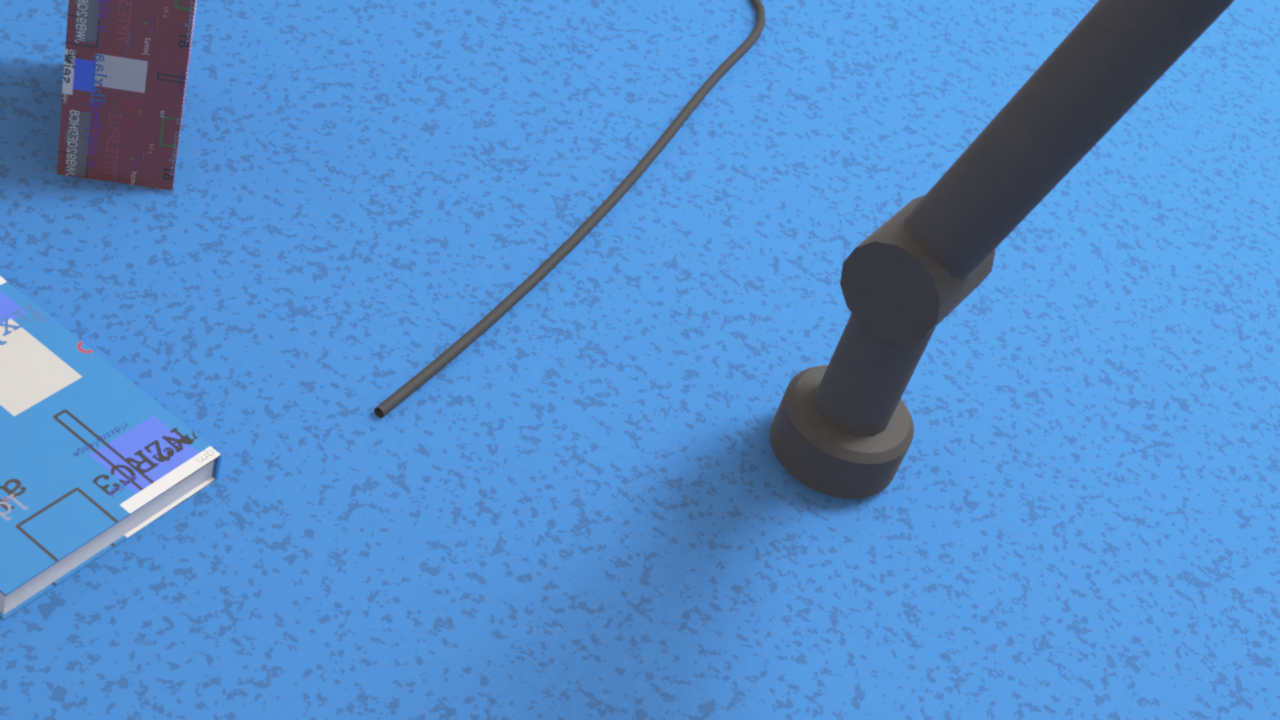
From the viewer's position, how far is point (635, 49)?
1262 millimetres

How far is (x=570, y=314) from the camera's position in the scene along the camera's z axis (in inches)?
42.03

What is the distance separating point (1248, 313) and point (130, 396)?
27.04 inches

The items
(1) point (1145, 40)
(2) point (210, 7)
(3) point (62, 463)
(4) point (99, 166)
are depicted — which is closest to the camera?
(1) point (1145, 40)

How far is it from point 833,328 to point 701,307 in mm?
77

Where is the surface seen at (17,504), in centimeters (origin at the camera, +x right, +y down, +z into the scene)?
(-27.1, 6.3, 86.3)

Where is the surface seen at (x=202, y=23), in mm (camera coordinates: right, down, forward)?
(-258, -198, 1168)

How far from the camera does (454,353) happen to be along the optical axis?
1016 millimetres

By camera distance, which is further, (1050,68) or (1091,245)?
(1091,245)

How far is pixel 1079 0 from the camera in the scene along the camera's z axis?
145.2 centimetres

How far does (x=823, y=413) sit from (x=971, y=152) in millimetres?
176

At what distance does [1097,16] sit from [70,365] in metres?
0.491

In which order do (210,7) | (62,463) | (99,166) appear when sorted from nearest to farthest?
1. (62,463)
2. (99,166)
3. (210,7)

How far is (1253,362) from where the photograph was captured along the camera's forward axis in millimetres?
1192

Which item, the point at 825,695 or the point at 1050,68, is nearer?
the point at 1050,68

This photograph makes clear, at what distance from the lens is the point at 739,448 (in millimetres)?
1027

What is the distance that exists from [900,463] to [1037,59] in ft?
1.524

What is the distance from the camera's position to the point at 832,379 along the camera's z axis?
3.262 ft

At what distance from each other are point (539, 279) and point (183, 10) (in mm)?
235

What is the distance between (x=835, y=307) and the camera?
1129mm

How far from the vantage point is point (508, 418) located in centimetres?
100.0

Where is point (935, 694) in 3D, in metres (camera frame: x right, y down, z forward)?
(0.141, 0.159, 0.942)
